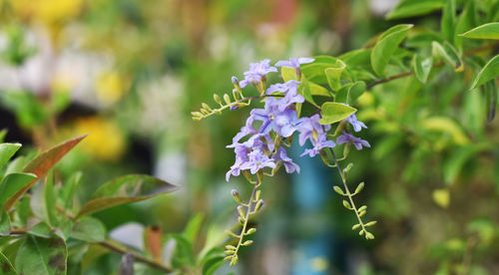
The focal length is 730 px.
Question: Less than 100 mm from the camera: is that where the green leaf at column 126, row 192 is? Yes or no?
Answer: No.

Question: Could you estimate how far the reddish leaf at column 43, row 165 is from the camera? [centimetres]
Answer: Approximately 27.2 cm.

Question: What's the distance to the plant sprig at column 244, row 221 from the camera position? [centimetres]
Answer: Approximately 26.4 cm.

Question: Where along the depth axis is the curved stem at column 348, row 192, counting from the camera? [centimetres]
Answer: Approximately 25.6 cm.

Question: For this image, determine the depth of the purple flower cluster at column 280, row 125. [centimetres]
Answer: Approximately 24.8 cm.

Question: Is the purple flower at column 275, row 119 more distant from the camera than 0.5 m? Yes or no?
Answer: No.

